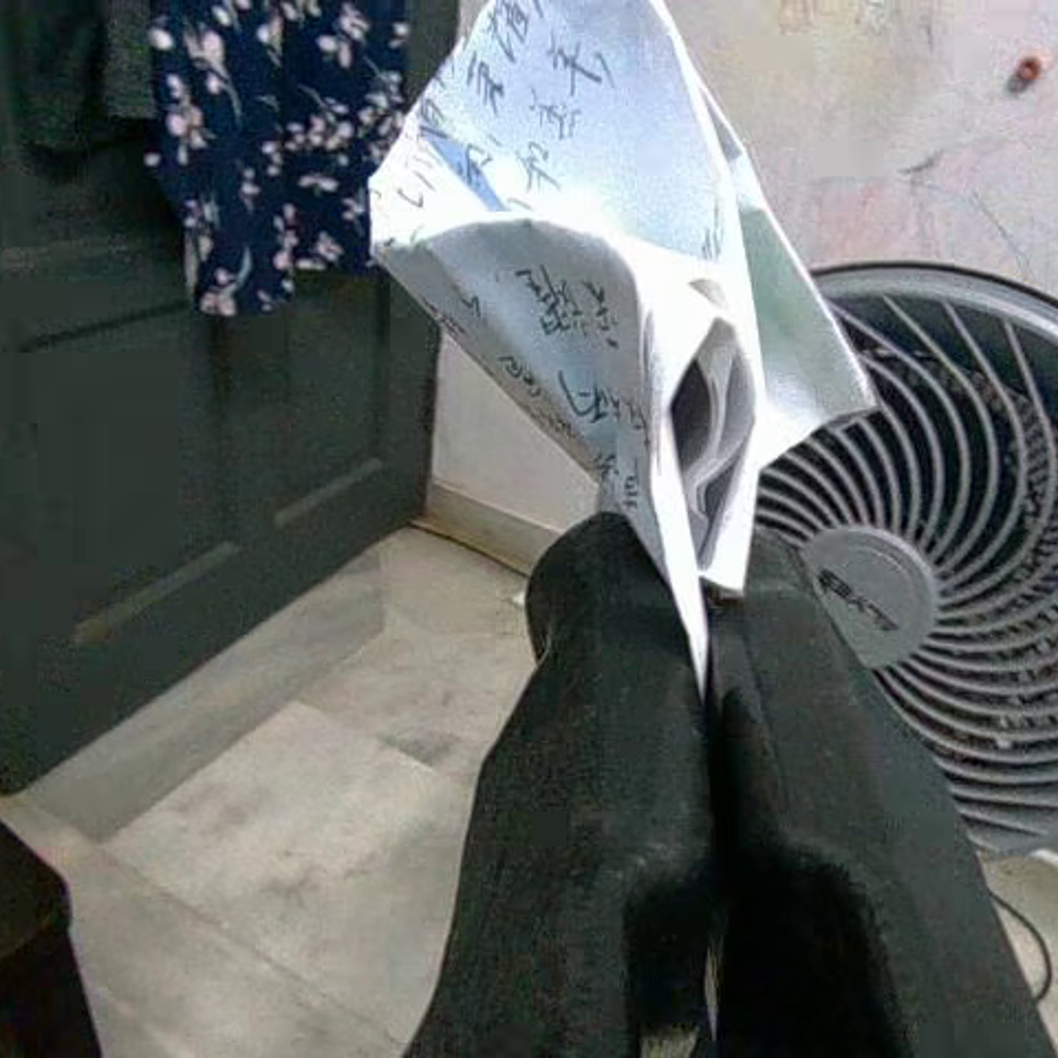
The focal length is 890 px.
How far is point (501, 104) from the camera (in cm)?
10.7
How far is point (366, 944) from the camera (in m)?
0.85
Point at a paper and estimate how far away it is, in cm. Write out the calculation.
Position in the image: (605, 159)
Endpoints: (518, 402), (768, 210)
Size in pixels = √((768 - 518)² + (402 - 210)²) = 315 px
Physical size ≈ 3.6 cm
Distance = focal length · physical size / size in pixels = 890 · 3.6 / 315 = 10.2 cm
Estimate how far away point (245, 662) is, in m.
1.11
